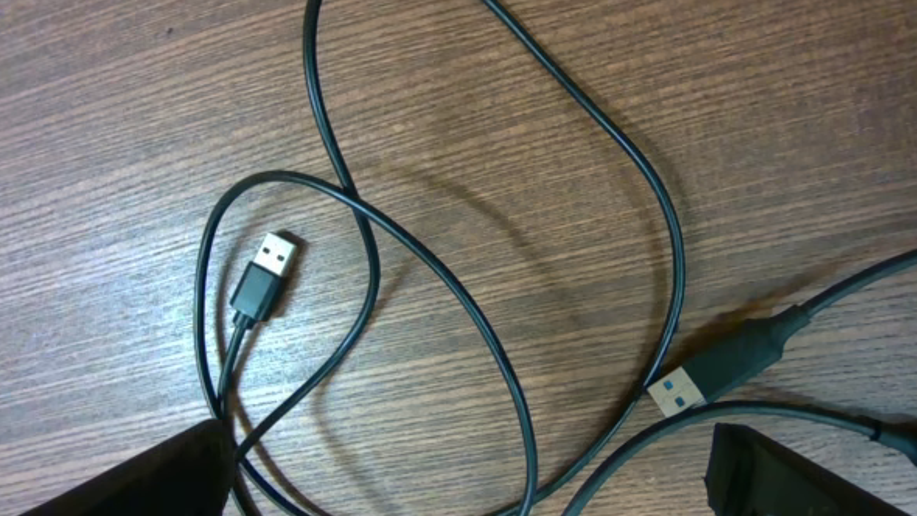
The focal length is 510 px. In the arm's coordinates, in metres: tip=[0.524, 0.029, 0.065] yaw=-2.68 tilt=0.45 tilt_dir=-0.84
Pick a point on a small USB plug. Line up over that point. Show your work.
Small USB plug: at (260, 286)
Going straight down, the gripper lands at: (502, 383)
Error right in the image ≈ -0.089 m
Error up in the image ≈ 0.026 m
Image right, in the arm's axes = (cos(yaw), sin(yaw)) = (cos(-2.68), sin(-2.68)) = (-0.895, -0.445)
Image up, in the arm's axes = (-sin(yaw), cos(yaw)) = (0.445, -0.895)
Move = error right × image right + error up × image up = -0.089 × (-0.895, -0.445) + 0.026 × (0.445, -0.895) = (0.091, 0.016) m
Target = tip + move = (0.524, 0.029) + (0.091, 0.016) = (0.615, 0.045) m
Distance to move = √(0.091² + 0.016²) = 0.092 m
Lined up before moving (within 0.02 m)? 0.092 ≥ 0.02, so no
